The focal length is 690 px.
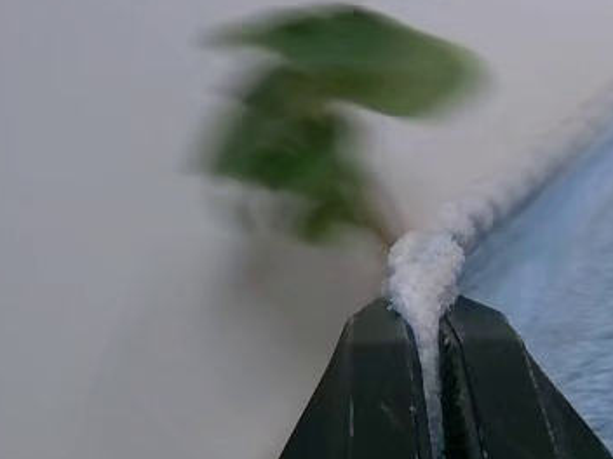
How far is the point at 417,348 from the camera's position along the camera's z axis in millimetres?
81

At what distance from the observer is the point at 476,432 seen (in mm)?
66

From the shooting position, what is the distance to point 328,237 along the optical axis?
38.8cm

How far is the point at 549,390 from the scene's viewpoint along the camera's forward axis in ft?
0.231

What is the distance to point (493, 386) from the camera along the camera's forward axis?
2.78 inches

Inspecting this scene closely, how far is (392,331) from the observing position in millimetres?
83

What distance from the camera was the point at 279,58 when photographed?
0.427 metres

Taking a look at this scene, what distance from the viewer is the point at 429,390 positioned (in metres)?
0.078
